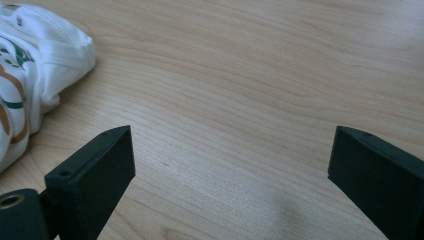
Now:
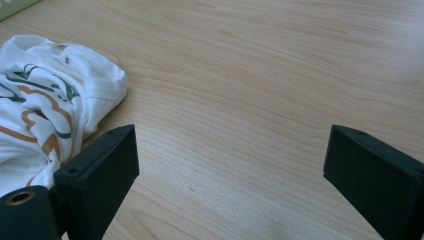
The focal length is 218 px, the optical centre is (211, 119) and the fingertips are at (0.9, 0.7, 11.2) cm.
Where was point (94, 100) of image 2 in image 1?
[51, 66]
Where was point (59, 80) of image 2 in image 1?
[8, 43]
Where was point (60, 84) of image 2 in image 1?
[9, 47]
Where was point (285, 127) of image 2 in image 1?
[270, 96]
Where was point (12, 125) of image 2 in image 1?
out of view
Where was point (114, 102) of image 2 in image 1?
[79, 71]
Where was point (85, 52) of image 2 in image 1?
[43, 14]
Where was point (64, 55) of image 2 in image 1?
[16, 16]
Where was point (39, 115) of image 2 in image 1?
out of view
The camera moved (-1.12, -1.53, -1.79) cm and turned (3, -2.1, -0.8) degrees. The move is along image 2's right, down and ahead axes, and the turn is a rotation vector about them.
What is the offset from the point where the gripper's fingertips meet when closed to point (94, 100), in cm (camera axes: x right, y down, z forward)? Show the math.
Same point in image 1: (51, 66)
Lens distortion: small
Corrected for the turn = (51, 66) rotated by (-3, 2.1, 0.8) degrees = (65, 77)
Parallax in x = 65 − 94 = -29 px
Pixels from centre = 65 − 211 = -146 px
Depth = (focal length × move right − pixels from centre × move ahead) / parallax = (218 × (-1.12) − (-146) × (-1.79)) / (-29) = (-244.16 − 261.34) / (-29) = -505.5 / (-29) = 17.4 cm
Right of the camera = (x − centre x) × depth / focal length = (94 − 211) × 17.4 / 218 = -9.3 cm
Down from the camera = (y − centre y) × depth / focal length = (100 − 119) × 17.4 / 218 = -1.5 cm
Offset = (right, down, depth) − fingertips = (-9.3, -1.5, 17.4) − (0.9, 0.7, 11.2) = (-10.2, -2.2, 6.2) cm
Would closing now pinch that exact spot? no
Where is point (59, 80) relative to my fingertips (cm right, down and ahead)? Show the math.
Same point in image 1: (8, 43)
Lens distortion: small
Corrected for the turn = (8, 43) rotated by (-3, 2.1, 0.8) degrees = (27, 55)
Parallax in x = 27 − 59 = -32 px
Pixels from centre = 27 − 211 = -184 px
Depth = (focal length × move right − pixels from centre × move ahead) / parallax = (218 × (-1.12) − (-184) × (-1.79)) / (-32) = (-244.16 − 329.36) / (-32) = -573.52 / (-32) = 17.9 cm
Right of the camera ≈ -12.6 cm
Down from the camera ≈ -3.3 cm
Offset = (right, down, depth) − fingertips = (-12.6, -3.3, 17.9) − (0.9, 0.7, 11.2) = (-13.5, -4.0, 6.7) cm
Would closing now pinch that exact spot? no
